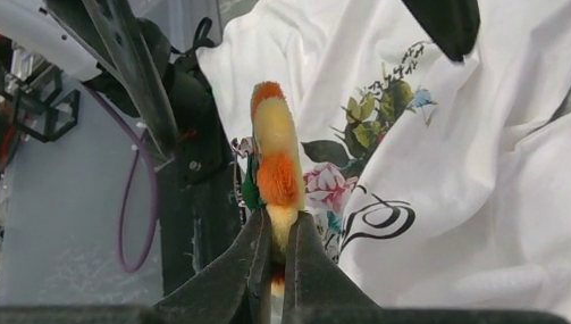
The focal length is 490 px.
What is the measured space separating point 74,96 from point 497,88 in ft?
2.268

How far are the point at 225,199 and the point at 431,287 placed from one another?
28.2 centimetres

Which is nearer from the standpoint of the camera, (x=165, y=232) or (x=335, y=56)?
(x=335, y=56)

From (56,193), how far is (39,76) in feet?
1.033

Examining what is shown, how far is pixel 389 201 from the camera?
0.309 meters

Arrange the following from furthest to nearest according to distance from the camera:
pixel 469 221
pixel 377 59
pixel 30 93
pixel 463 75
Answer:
pixel 30 93 → pixel 377 59 → pixel 463 75 → pixel 469 221

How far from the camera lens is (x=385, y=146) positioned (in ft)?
1.088

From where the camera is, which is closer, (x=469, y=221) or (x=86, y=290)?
(x=469, y=221)

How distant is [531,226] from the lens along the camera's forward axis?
328 mm

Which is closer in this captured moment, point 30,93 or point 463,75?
point 463,75

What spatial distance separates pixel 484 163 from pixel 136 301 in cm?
40.5

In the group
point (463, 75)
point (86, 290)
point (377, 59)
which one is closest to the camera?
point (463, 75)

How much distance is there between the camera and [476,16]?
0.121 m

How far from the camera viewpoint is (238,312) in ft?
0.238

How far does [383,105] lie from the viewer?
44.2 cm

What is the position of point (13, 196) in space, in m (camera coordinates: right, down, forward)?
(-0.465, 0.058, 0.855)

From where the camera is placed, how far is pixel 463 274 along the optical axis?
331mm

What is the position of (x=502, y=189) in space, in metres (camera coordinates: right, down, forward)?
(0.155, 0.019, 0.345)

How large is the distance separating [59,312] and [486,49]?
16.28 inches

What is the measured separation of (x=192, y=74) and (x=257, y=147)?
50.5 centimetres

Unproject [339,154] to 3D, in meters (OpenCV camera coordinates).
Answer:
(0.050, -0.007, 0.452)

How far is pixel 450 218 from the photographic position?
1.021 ft

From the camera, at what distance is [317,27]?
0.529 m
